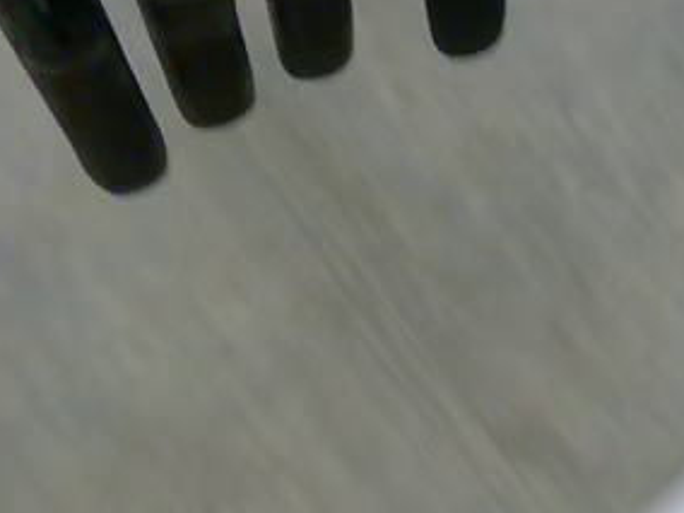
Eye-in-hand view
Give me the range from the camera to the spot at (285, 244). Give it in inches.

roughly 25 inches

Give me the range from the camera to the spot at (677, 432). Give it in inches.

roughly 26 inches

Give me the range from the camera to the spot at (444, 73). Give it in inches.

roughly 27 inches

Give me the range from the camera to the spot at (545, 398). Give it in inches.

roughly 26 inches

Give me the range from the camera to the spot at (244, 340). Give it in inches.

roughly 25 inches

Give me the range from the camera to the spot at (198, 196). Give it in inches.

roughly 25 inches

